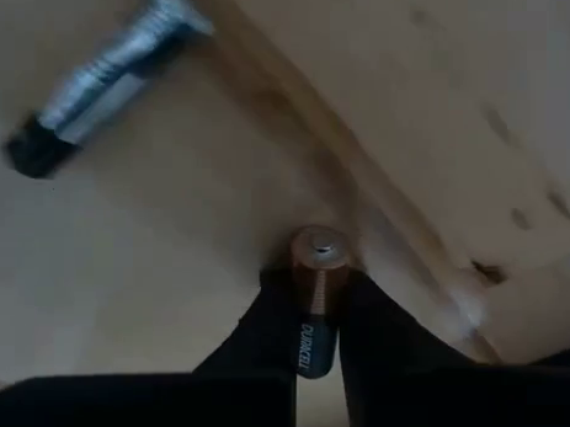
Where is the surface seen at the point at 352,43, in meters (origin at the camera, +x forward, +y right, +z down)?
(0.072, 0.012, -0.031)

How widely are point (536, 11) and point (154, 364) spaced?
13.7cm

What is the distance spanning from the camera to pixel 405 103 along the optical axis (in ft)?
0.26

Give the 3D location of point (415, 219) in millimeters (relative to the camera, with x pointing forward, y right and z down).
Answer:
(99, 32, 2)

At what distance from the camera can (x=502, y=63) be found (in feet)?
0.25

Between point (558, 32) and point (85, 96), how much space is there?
86mm

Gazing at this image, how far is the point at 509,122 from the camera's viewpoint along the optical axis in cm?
8.4

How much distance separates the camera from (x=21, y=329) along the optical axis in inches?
4.56

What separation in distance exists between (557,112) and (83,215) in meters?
0.11

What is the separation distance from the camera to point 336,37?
0.235ft

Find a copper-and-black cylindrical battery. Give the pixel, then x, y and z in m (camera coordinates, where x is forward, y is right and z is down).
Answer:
(317,300), at (0.092, 0.007, 0.020)

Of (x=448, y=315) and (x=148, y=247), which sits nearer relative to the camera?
(x=148, y=247)

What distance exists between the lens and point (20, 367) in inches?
5.05

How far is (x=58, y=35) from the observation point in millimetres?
68

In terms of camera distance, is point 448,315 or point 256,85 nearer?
point 256,85

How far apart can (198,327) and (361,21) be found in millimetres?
93

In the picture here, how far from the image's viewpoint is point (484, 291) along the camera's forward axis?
4.66 inches

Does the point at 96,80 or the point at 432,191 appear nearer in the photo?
the point at 96,80
